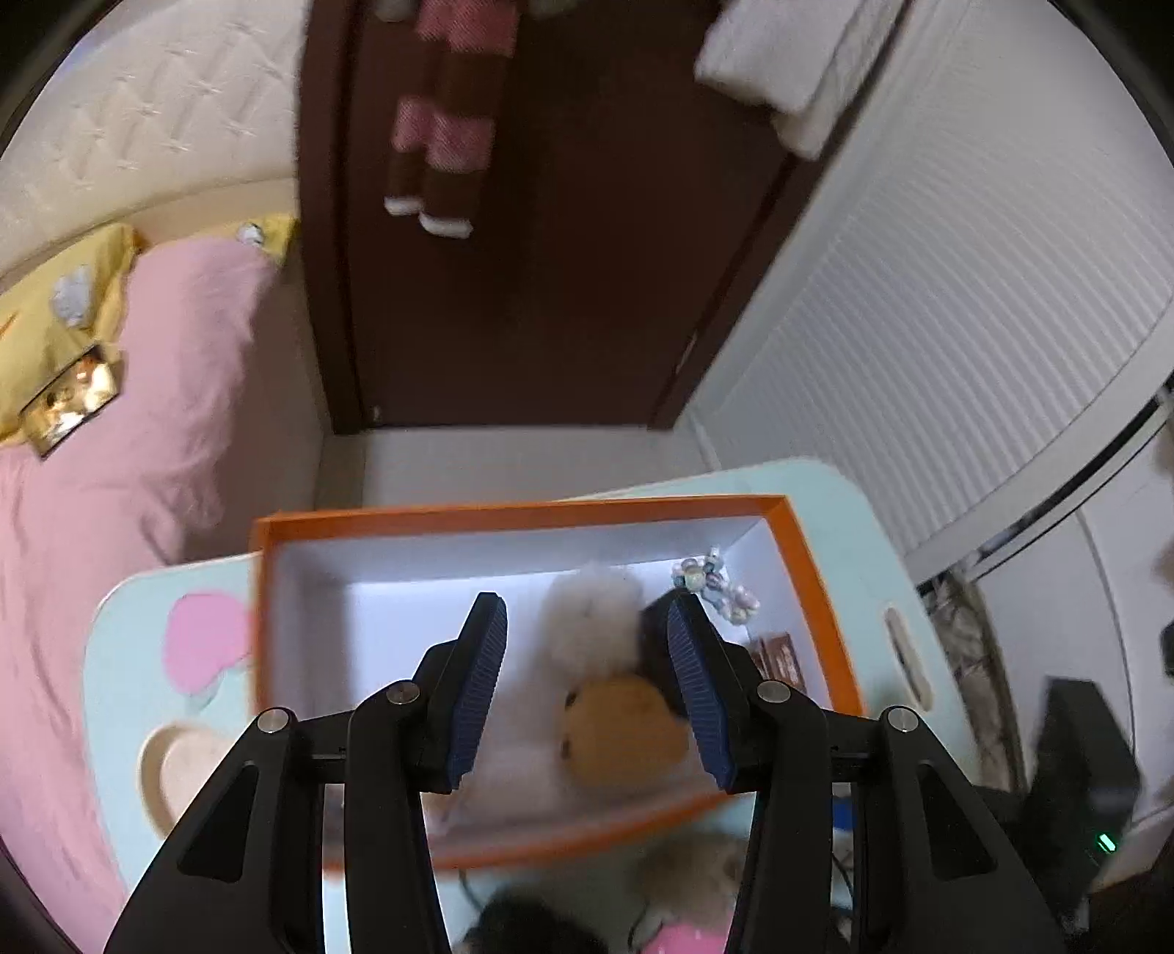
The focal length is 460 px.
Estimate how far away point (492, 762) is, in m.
0.180
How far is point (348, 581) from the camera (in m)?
0.203
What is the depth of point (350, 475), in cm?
82.2
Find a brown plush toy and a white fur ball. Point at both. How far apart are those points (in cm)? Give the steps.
Brown plush toy: at (621, 737), depth ~ 17.8 cm
White fur ball: at (588, 624), depth ~ 22.4 cm
Offset across the image ~ 4.3 cm
Depth offset = 22.4 - 17.8 = 4.6 cm
Distance = sqrt(offset across the image**2 + depth offset**2) = sqrt(4.3**2 + 4.6**2) = 6.3 cm
